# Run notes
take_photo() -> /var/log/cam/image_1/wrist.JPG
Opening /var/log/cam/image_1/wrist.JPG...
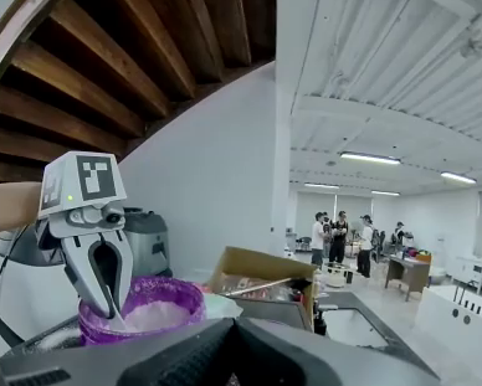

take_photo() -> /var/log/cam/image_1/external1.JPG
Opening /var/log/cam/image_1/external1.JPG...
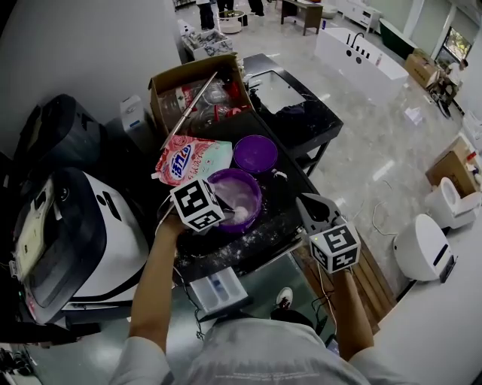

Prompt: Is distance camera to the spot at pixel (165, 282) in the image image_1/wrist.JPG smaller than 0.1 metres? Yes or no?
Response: No

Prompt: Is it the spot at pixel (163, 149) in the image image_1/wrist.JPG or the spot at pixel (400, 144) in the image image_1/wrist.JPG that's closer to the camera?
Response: The spot at pixel (163, 149) in the image image_1/wrist.JPG

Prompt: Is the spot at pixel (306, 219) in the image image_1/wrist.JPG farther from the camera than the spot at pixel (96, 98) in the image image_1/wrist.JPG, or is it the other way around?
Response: The spot at pixel (306, 219) in the image image_1/wrist.JPG

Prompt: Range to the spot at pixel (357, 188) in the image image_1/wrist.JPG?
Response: 4.41 metres

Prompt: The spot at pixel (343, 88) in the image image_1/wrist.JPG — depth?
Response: 1.92 metres

